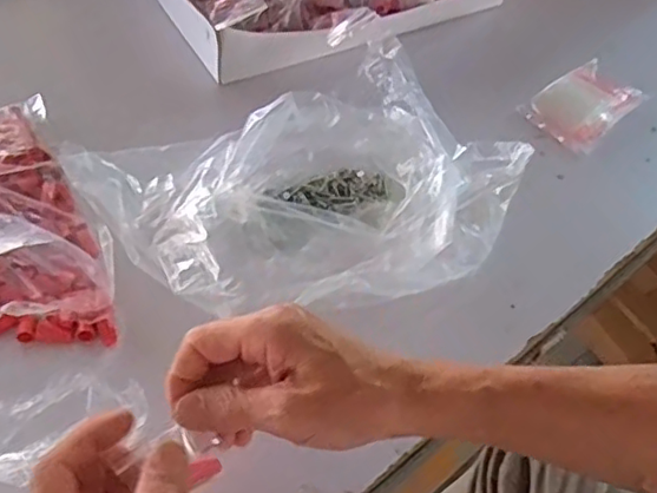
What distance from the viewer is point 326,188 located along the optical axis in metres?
0.558

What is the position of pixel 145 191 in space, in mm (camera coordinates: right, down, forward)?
(-139, -42, 529)

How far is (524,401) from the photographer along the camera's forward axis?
35.1 centimetres

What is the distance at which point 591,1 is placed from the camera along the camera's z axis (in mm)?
1339

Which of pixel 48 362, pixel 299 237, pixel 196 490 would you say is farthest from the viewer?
pixel 299 237

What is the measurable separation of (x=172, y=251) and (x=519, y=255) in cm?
41.1

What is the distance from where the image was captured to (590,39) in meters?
1.407

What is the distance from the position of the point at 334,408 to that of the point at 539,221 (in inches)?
17.86

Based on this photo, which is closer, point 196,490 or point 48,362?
point 196,490

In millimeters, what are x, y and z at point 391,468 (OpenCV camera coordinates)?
(38, 135, 421)

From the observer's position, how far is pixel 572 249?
722 millimetres

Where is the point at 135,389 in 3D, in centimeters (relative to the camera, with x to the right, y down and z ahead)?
(-11.8, 8.7, 42.3)

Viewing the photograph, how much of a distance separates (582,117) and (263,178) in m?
0.306

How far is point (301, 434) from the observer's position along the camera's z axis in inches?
13.40

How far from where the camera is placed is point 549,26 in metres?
1.402

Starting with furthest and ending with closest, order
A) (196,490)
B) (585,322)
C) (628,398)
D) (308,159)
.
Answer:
(585,322), (308,159), (196,490), (628,398)

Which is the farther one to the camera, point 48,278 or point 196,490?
point 48,278

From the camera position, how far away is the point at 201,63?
0.672m

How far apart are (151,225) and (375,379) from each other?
246mm

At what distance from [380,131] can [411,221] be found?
0.301 ft

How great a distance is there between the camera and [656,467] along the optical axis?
34.9cm

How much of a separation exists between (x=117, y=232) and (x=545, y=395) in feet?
1.025

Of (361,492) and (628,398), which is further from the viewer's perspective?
(361,492)
